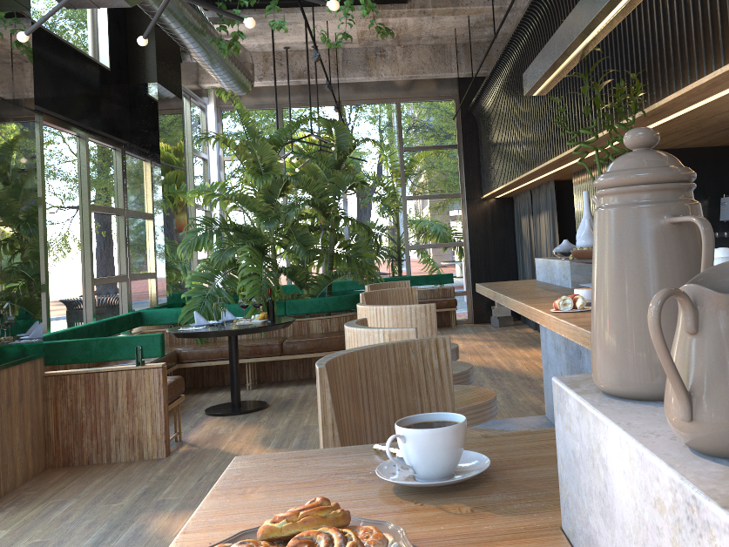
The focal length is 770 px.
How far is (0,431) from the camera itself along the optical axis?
5.06m

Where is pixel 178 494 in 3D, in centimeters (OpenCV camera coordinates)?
(-105, 126, 475)

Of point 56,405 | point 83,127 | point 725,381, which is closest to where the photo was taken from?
point 725,381

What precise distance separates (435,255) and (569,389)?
12.1 metres

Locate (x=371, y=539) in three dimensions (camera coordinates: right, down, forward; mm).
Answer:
(9, 241, 732)

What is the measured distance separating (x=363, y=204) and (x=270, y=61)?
270 centimetres

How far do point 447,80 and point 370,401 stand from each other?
11.4 meters

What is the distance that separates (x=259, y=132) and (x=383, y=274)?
4192 mm

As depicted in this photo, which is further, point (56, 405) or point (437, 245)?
point (437, 245)

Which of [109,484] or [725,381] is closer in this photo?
[725,381]

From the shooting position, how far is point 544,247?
32.7 feet

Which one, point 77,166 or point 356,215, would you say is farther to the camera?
point 356,215

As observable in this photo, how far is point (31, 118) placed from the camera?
219 inches

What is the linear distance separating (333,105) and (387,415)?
11.3 m

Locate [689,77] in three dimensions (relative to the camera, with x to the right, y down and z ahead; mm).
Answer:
(1640, -986, 3694)

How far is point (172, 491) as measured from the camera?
4816mm

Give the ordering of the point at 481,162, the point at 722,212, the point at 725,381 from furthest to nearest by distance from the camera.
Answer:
1. the point at 481,162
2. the point at 722,212
3. the point at 725,381

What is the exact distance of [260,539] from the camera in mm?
778

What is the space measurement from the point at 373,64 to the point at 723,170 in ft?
21.9

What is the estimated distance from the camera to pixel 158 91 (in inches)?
337

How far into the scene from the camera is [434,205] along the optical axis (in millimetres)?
12728

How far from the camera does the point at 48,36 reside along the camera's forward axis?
6575 mm

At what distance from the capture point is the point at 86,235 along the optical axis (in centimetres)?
758
